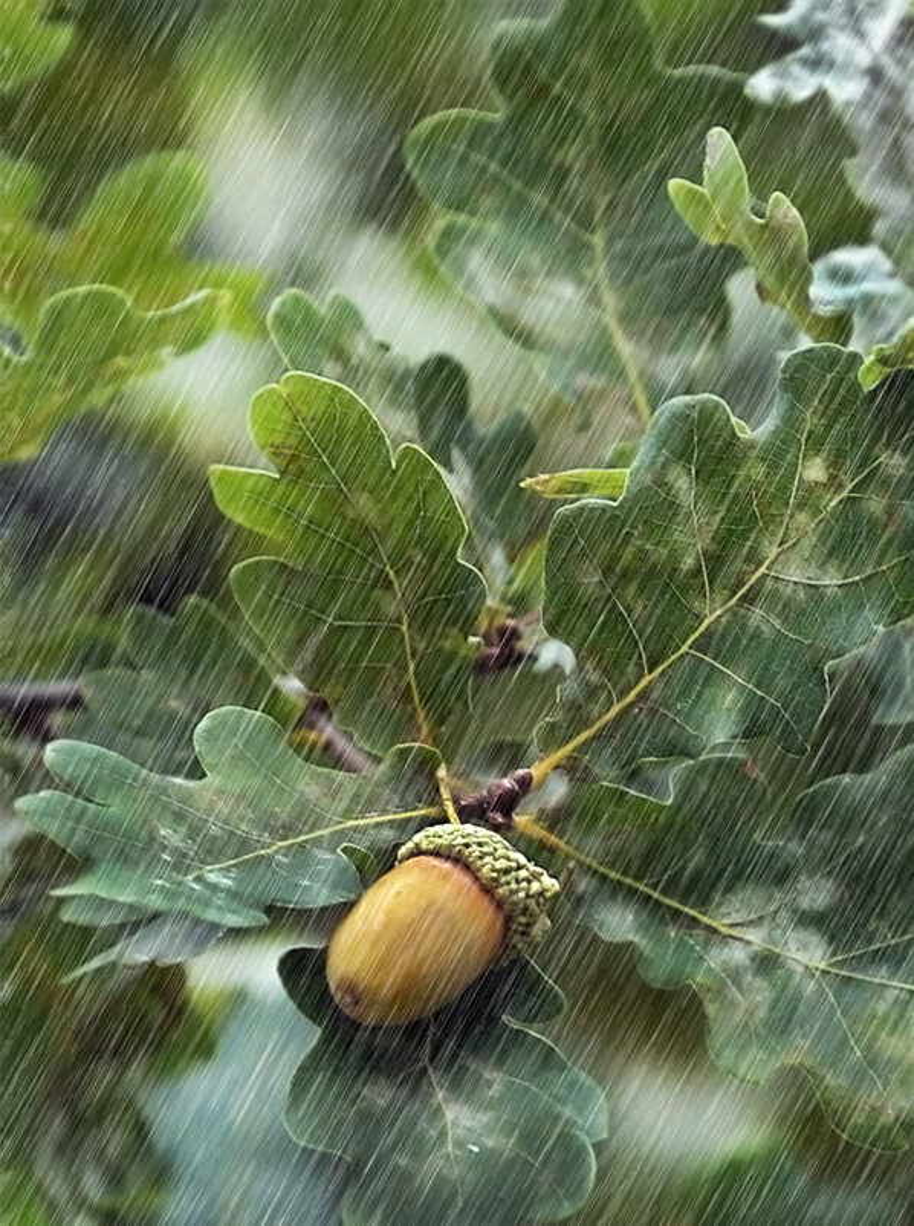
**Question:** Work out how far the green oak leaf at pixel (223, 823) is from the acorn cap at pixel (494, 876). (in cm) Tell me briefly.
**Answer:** approx 3.3 cm

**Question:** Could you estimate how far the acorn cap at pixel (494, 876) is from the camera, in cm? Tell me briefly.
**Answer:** Maybe 29.2 cm.

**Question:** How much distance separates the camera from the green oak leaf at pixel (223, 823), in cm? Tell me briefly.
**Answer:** The green oak leaf at pixel (223, 823) sits about 28.8 cm away.

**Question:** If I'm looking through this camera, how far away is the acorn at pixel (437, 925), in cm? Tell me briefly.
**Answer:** That's 28.4 cm.

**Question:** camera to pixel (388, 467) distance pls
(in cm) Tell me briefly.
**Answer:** Pixel (388, 467) sits about 29.4 cm away.

